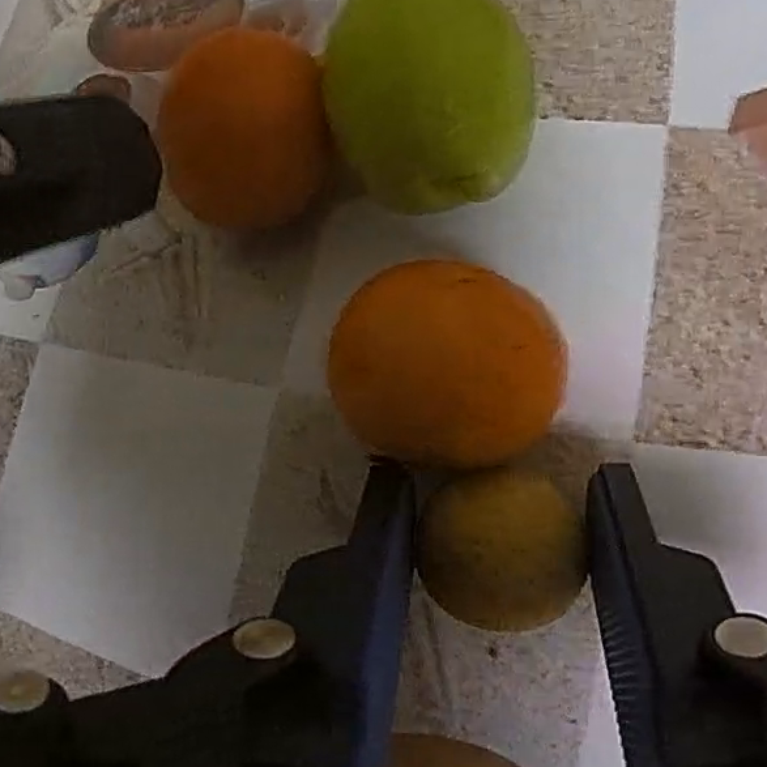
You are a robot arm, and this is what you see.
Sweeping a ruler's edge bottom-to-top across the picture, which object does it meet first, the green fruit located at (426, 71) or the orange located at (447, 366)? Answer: the orange
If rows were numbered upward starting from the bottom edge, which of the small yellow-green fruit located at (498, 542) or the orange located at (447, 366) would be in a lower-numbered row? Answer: the small yellow-green fruit
